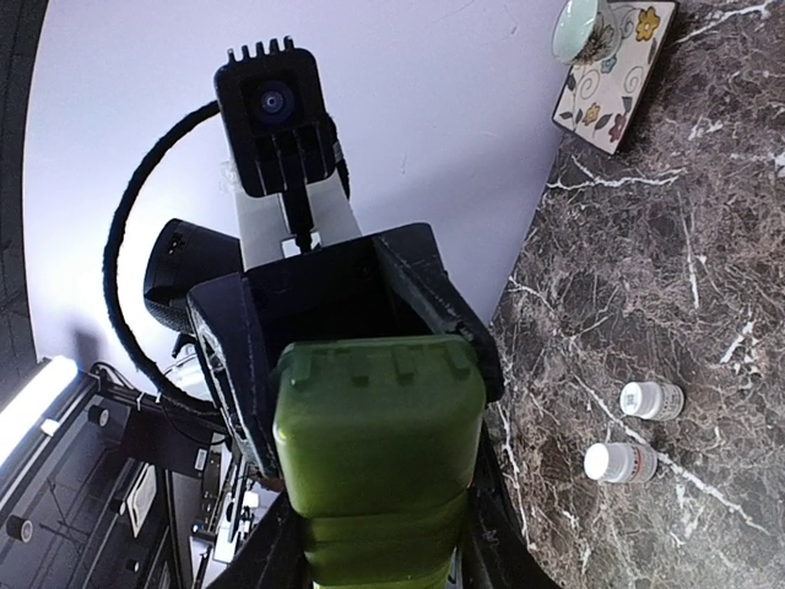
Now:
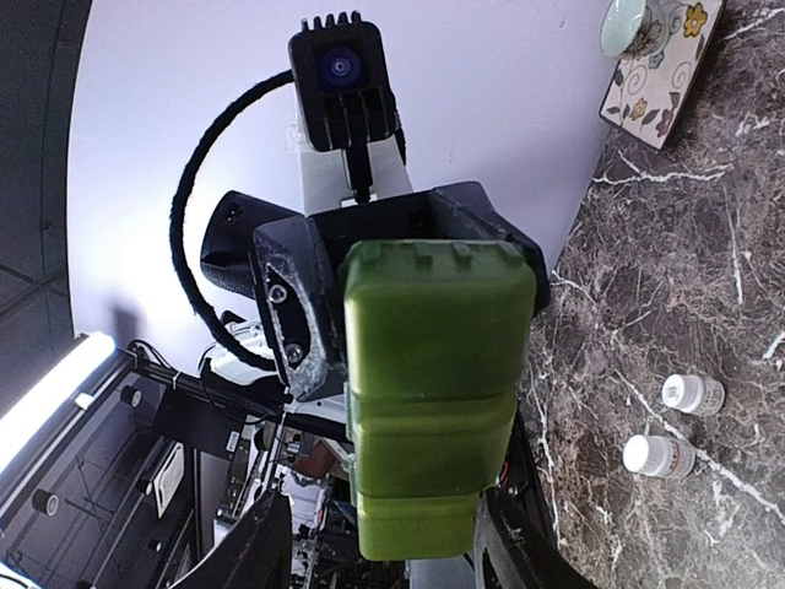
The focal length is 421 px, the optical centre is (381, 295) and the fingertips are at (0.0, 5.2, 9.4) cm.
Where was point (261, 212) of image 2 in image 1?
[205, 242]
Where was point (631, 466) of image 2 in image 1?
[592, 475]
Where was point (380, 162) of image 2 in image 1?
[322, 200]
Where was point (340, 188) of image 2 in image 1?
[279, 232]
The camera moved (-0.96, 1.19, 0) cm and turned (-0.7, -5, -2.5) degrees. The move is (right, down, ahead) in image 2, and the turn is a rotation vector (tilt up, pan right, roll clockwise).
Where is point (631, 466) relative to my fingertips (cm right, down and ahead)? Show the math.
Match in image 1: (592, 475)
Lens distortion: too large to triangulate
Depth: about 26.4 cm
Right of the camera: about 19.1 cm
Down from the camera: about 13.1 cm
From the fingertips = (right, down, depth) - fingertips = (19.1, 13.1, 26.4) - (0.0, 5.2, 9.4) = (19.1, 7.9, 17.0) cm
Between the fingers? no
